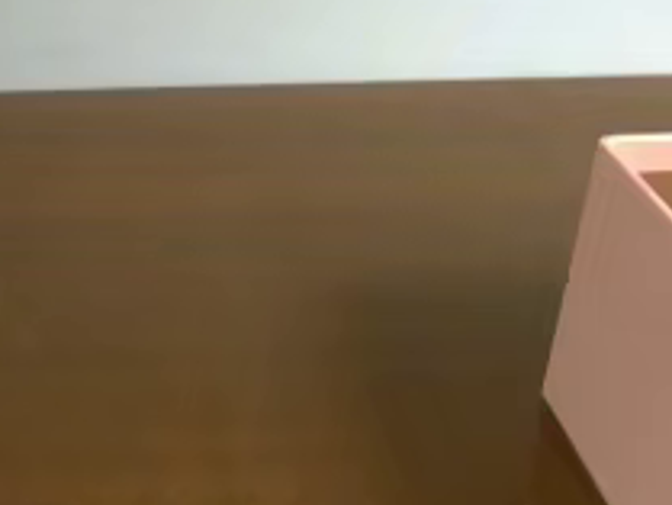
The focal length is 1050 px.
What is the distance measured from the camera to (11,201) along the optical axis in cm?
48.3

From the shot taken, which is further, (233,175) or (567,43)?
(567,43)

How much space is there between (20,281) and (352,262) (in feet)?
0.465

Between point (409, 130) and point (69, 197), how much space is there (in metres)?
0.190

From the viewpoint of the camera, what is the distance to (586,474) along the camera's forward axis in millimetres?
356

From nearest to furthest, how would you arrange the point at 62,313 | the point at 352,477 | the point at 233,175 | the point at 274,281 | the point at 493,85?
1. the point at 352,477
2. the point at 62,313
3. the point at 274,281
4. the point at 233,175
5. the point at 493,85

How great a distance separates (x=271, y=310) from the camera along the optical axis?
42.3cm

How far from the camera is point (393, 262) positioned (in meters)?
0.460

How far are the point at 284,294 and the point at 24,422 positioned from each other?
125 millimetres

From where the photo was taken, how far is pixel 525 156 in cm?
55.4

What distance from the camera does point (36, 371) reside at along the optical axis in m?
0.376

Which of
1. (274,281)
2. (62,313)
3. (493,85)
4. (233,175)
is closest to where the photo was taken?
(62,313)

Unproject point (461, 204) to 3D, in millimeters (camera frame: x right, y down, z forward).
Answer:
(56, -23, 507)

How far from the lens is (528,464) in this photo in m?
0.357

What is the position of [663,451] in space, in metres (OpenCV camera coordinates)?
(0.090, 0.056, 0.312)

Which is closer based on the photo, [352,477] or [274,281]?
[352,477]

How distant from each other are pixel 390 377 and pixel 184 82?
28.3cm

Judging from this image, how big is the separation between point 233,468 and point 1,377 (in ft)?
0.318

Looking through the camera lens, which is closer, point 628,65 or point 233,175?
point 233,175

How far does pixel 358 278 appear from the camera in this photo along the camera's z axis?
44.6 centimetres

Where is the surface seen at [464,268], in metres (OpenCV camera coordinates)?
(0.052, 0.007, 0.459)

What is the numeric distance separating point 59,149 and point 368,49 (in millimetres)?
193

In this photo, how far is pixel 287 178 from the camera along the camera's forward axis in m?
0.519
